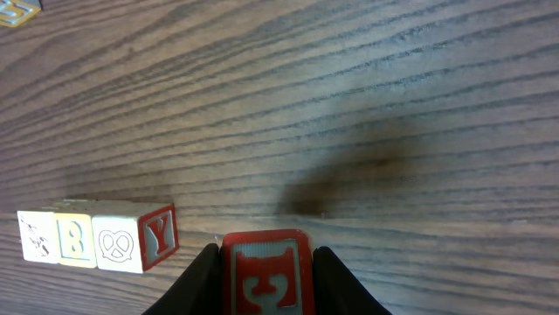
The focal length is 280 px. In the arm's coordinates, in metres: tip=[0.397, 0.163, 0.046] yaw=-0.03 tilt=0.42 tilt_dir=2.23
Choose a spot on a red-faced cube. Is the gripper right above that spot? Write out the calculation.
Red-faced cube: pixel (266, 255)
Going straight down, the gripper lands at: (276, 260)
Offset right in the picture ~ 0.001 m
Offset up in the picture ~ 0.007 m
Picture right, in the arm's axes = (cos(yaw), sin(yaw)) = (cos(-0.03), sin(-0.03)) = (1.000, -0.030)
Picture up, in the arm's axes = (-sin(yaw), cos(yaw)) = (0.030, 1.000)
Move = offset right * picture right + offset up * picture up = 0.001 * (1.000, -0.030) + 0.007 * (0.030, 1.000) = (0.001, 0.007) m
Goal = tip + move = (0.397, 0.163) + (0.001, 0.007) = (0.398, 0.170) m
Length of the move = sqrt(0.001**2 + 0.007**2) = 0.007 m
Lined up (within 0.02 m)? 0.007 < 0.02, so yes
